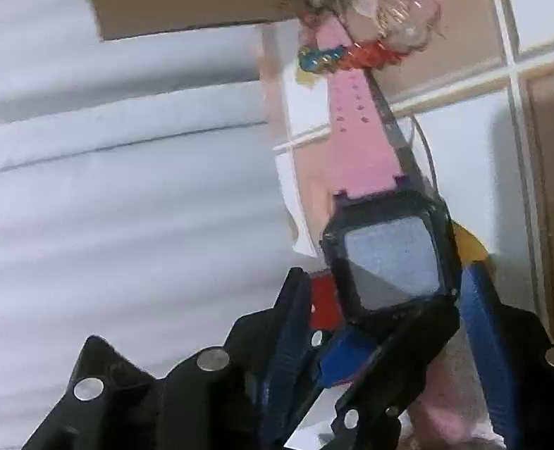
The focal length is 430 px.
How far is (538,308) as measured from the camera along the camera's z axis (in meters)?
0.10

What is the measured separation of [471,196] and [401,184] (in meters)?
0.03

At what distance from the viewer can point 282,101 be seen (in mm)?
288

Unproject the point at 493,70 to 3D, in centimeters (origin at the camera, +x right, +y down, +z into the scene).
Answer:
(5.6, -4.1, 10.0)

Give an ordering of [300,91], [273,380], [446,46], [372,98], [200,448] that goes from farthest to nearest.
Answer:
[300,91] > [372,98] > [446,46] > [273,380] > [200,448]

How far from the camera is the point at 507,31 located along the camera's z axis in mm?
90

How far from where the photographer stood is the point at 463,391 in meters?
0.16

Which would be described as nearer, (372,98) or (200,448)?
(200,448)

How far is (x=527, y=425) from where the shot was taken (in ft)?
0.21

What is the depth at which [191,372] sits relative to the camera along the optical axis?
84mm

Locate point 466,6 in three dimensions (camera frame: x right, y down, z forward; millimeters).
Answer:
(51, -61, 102)

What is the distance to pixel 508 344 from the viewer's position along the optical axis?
0.263 feet

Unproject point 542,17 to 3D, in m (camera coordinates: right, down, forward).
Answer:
(0.059, -0.048, 0.079)

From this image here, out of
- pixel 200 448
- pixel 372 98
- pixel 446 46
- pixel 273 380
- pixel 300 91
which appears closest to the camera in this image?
pixel 200 448

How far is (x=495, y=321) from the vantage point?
87mm

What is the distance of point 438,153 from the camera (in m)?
0.14

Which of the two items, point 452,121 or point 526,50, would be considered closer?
point 526,50

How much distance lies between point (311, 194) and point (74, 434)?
0.724ft

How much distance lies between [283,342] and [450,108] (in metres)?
0.09

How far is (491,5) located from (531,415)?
0.324 feet

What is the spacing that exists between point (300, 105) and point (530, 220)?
0.18 meters

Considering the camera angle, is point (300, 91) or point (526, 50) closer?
point (526, 50)
